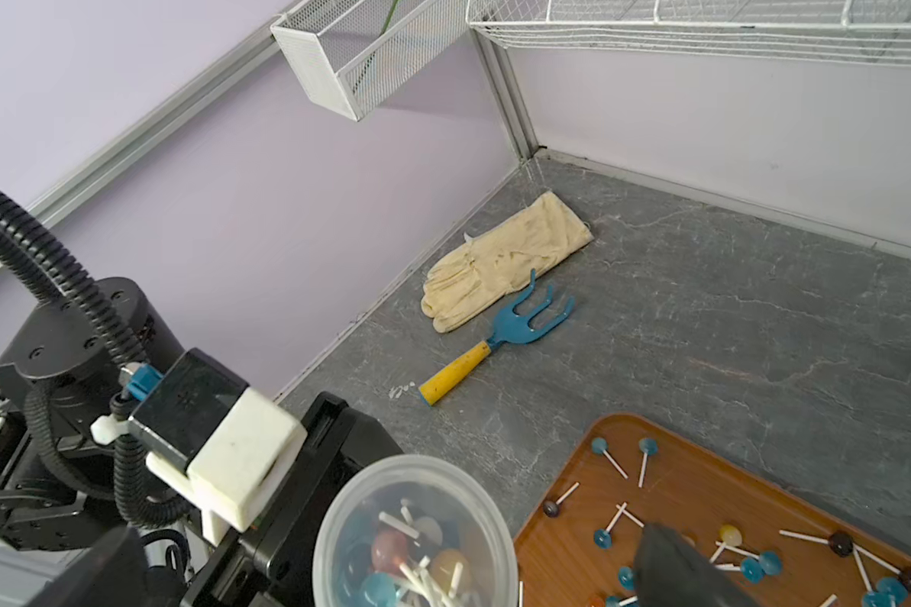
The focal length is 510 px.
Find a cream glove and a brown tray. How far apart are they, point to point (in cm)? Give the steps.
Cream glove: at (486, 267), depth ≈ 73.4 cm
Brown tray: at (696, 493), depth ≈ 43.9 cm
Offset across the image ≈ 21.8 cm
Depth offset = 73.4 − 43.9 = 29.5 cm
Total distance = √(offset across the image² + depth offset²) = √(21.8² + 29.5²) = 36.7 cm
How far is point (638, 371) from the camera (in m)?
0.54
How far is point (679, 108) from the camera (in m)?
0.62
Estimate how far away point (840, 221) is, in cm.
53.9
